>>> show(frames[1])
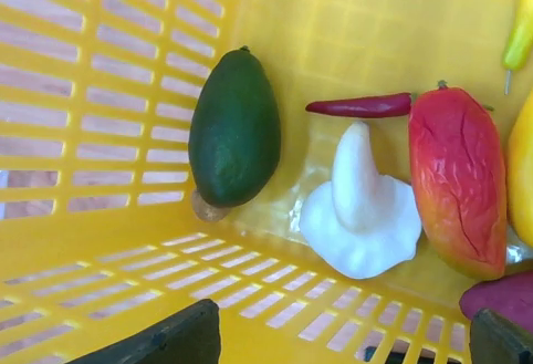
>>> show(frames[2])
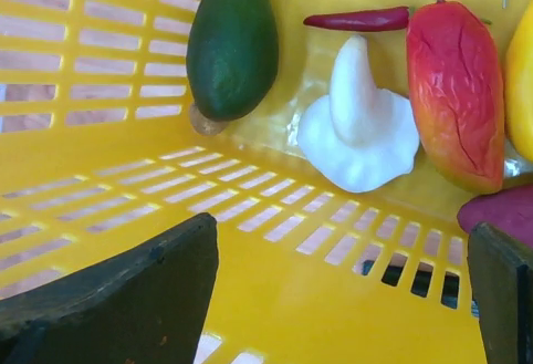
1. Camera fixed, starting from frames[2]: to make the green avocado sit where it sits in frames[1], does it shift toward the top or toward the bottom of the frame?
toward the bottom
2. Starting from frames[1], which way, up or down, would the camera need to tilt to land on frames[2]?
down
